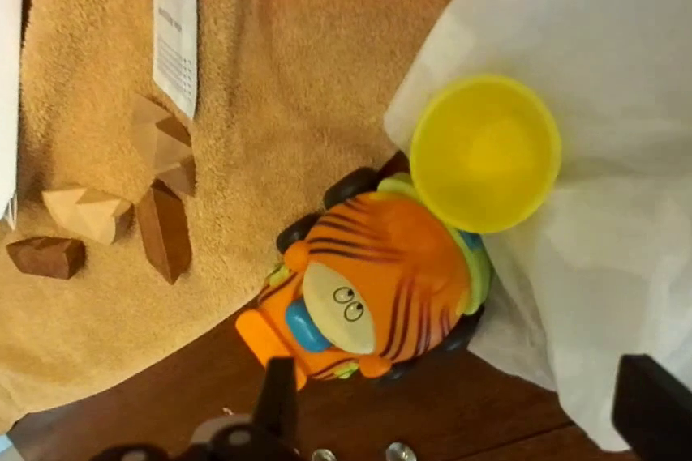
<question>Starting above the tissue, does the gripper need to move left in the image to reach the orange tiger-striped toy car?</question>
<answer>Yes</answer>
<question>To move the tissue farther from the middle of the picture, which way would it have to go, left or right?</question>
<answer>Right</answer>
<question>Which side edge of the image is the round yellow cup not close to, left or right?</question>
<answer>Left</answer>
